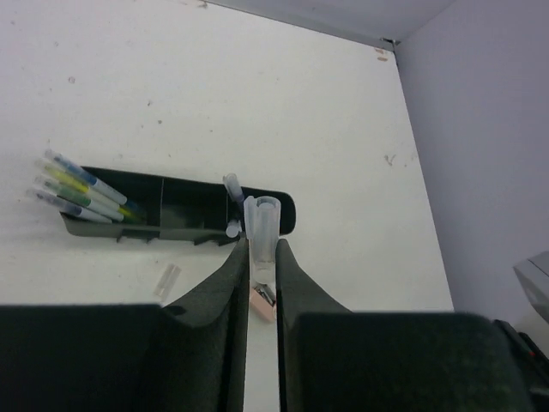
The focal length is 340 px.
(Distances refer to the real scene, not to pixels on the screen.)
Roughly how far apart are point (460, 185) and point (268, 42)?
47.5cm

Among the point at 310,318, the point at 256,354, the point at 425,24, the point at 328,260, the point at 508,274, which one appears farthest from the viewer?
the point at 425,24

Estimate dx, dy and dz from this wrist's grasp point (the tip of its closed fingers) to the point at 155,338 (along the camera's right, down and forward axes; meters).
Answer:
(-0.007, -0.008, -0.107)

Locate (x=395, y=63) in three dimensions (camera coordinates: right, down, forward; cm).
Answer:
(25.8, -32.3, 74.3)

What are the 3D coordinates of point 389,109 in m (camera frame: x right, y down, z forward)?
(0.231, -0.208, 0.699)

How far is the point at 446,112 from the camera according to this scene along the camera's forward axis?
706 millimetres

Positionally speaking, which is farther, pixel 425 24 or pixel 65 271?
pixel 425 24

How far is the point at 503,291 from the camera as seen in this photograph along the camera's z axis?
632 millimetres

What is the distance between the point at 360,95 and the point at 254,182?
1.040 ft

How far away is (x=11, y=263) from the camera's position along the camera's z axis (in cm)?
33.2

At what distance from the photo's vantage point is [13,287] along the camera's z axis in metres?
0.329

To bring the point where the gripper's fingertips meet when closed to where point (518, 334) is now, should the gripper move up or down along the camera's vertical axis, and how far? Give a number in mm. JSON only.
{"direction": "down", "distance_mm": 60}

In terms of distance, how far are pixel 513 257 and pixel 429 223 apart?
6.17 inches

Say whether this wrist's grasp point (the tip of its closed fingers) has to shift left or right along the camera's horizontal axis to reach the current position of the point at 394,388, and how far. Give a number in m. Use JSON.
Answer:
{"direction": "right", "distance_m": 0.018}

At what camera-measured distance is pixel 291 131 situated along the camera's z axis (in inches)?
21.69

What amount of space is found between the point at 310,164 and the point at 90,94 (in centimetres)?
32.6

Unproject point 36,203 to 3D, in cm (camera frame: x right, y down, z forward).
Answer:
(-26.0, -0.5, 35.3)

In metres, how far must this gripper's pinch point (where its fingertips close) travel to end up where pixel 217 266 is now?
0.305

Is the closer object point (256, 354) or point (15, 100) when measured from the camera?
point (15, 100)

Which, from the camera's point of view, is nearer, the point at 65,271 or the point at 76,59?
the point at 65,271

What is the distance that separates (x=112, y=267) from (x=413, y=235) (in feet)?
1.738

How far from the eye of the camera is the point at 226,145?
483 millimetres

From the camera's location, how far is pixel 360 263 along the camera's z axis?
56.7 cm

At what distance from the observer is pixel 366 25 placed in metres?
0.711

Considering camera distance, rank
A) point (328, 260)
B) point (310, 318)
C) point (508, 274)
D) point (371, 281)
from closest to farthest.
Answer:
point (310, 318)
point (328, 260)
point (371, 281)
point (508, 274)

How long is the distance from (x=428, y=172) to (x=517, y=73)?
240mm

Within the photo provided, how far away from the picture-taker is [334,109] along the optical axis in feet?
2.016
